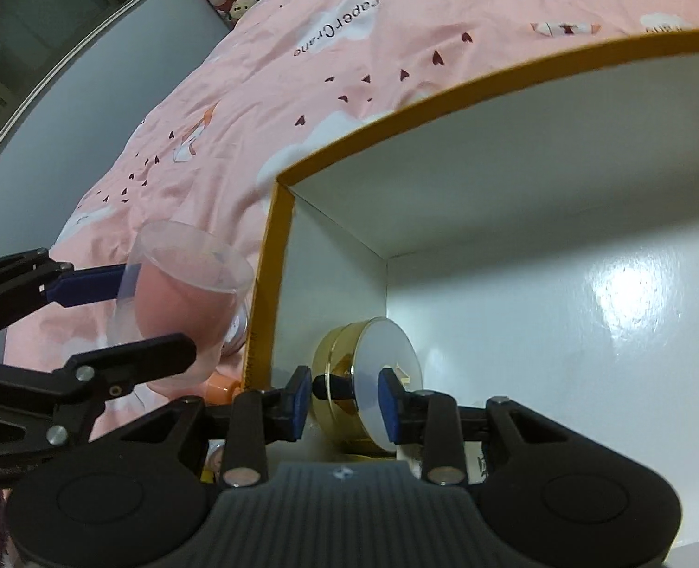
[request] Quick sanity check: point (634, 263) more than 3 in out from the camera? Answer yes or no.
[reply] Yes
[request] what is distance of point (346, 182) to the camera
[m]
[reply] 0.185 m
